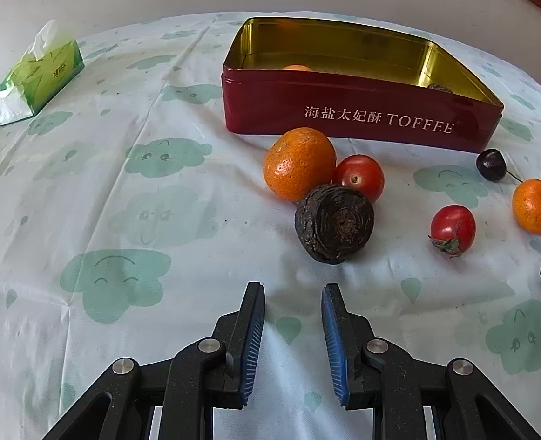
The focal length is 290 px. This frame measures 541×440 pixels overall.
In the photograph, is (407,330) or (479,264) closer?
(407,330)

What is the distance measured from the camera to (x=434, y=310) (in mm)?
123

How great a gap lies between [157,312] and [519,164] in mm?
326

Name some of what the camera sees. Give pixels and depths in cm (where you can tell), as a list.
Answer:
- dark wrinkled fruit (334, 222): 12.7 cm
- red toffee tin (360, 118): 19.1 cm
- tablecloth (104, 200): 16.8 cm
- green tissue pack (39, 81)
- tomato (357, 178): 14.5 cm
- cherry (491, 165): 17.3 cm

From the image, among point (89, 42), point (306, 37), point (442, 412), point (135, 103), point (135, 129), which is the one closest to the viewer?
point (442, 412)

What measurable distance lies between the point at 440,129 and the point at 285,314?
18.4 centimetres

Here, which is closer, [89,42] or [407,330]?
[407,330]

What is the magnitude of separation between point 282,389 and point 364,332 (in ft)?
0.157

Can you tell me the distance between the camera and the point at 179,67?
29.5cm

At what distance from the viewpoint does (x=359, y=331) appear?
0.081 metres

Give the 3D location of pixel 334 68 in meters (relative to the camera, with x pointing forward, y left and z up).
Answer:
(0.287, -0.071, 0.172)

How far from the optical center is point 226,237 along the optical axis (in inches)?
5.97

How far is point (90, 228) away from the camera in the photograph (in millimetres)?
154

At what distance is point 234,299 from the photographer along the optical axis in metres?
0.130

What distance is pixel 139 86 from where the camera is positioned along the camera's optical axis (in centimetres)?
26.8

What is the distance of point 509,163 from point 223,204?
0.261 meters

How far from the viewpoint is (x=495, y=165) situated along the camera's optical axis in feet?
0.564

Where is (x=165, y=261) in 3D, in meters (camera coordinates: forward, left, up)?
(0.142, 0.055, -0.022)
